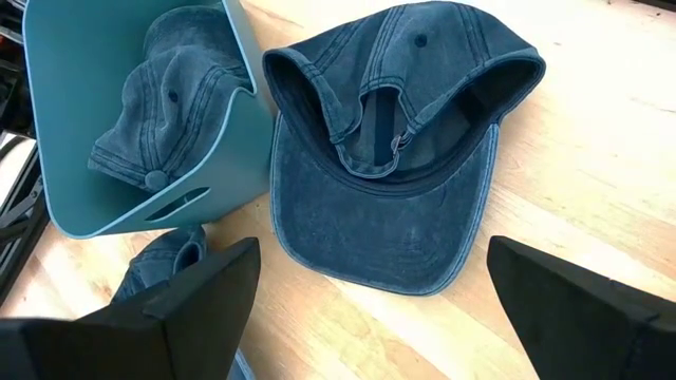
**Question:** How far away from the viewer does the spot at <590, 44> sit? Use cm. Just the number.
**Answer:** 24.9

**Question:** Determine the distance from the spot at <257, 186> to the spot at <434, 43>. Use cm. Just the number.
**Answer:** 18.7

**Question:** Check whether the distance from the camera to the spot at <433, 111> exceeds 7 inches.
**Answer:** Yes

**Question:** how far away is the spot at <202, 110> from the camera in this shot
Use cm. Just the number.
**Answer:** 28.3

